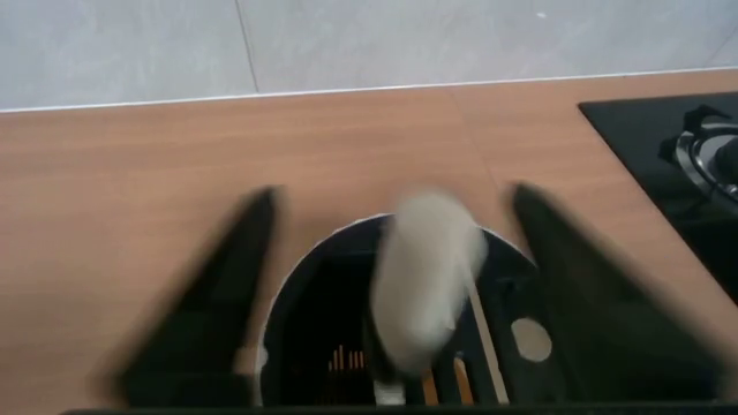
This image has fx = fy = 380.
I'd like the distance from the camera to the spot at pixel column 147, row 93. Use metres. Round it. Close to 0.50 metres.
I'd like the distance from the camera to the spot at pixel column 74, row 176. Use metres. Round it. Close to 0.41 metres.
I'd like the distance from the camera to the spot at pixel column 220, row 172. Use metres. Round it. Close to 0.43 metres.
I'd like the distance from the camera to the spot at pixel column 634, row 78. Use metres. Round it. Close to 0.59 metres.
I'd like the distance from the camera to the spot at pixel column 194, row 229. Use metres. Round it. Close to 0.38 metres.
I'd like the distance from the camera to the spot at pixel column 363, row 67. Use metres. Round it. Close to 0.52 metres.
